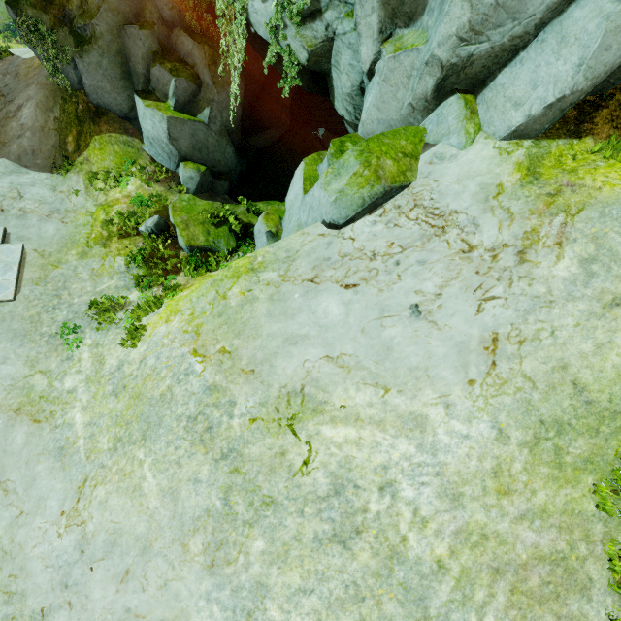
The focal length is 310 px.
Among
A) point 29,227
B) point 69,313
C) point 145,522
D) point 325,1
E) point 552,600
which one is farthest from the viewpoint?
point 29,227

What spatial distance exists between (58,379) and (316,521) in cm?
866

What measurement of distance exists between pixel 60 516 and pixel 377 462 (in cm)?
742

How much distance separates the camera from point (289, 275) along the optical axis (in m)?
6.91

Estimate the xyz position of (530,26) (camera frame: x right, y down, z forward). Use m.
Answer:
(3.54, -4.57, 5.00)

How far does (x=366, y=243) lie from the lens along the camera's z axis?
6.51 m

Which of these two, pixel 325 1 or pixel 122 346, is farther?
pixel 122 346

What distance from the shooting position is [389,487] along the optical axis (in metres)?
5.16

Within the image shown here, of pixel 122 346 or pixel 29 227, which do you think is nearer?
pixel 122 346

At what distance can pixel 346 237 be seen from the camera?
675 cm

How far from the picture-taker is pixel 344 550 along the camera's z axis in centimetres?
514

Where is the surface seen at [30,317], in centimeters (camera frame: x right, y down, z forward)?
(-918, 24, 1019)

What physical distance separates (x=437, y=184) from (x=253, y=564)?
7.96 m

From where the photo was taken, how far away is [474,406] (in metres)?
5.08

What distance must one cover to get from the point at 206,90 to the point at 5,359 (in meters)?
11.2

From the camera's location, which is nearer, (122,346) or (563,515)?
(563,515)

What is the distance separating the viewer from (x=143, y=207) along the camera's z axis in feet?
38.2

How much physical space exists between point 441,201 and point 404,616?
7.19 m

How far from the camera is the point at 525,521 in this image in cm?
476

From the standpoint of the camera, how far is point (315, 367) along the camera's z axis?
5957 mm

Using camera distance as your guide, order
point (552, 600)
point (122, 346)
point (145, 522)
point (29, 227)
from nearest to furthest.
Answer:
point (552, 600) < point (145, 522) < point (122, 346) < point (29, 227)

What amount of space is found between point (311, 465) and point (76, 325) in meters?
9.39

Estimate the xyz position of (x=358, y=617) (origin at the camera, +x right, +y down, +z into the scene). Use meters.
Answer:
(0.76, 4.88, 4.93)
